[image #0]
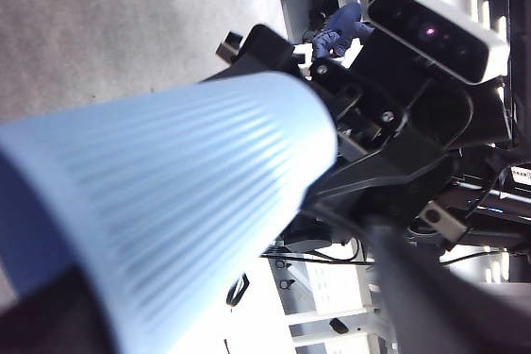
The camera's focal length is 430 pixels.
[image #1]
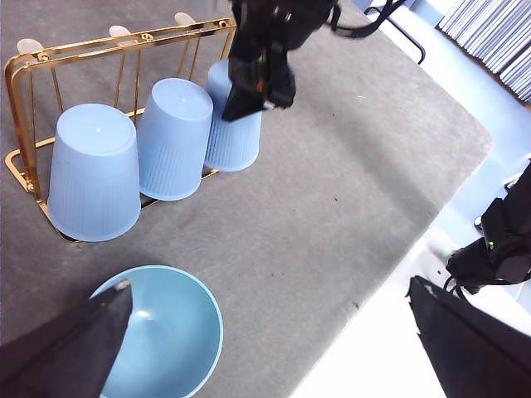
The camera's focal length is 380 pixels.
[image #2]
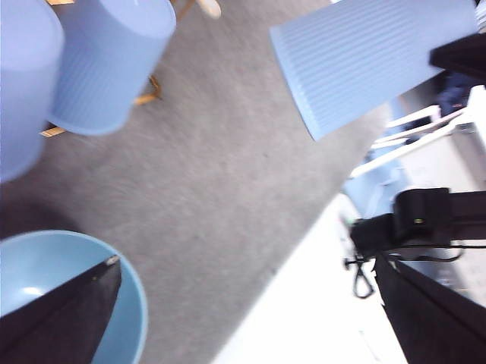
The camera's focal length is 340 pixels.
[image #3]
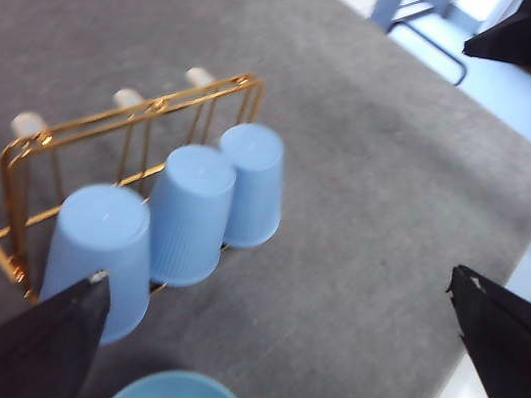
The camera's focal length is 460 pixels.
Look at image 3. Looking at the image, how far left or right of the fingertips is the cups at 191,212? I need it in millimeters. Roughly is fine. 71 millimetres to the left.
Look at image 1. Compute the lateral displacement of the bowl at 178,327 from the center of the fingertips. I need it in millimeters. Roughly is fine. 92 millimetres to the left.
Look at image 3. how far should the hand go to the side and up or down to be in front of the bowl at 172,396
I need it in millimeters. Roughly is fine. 86 millimetres to the left, then 218 millimetres down.
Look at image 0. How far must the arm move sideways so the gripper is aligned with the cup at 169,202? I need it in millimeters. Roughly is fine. 22 millimetres to the left.
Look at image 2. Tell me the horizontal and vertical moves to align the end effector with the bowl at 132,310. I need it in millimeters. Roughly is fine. 85 millimetres to the left, then 104 millimetres down.
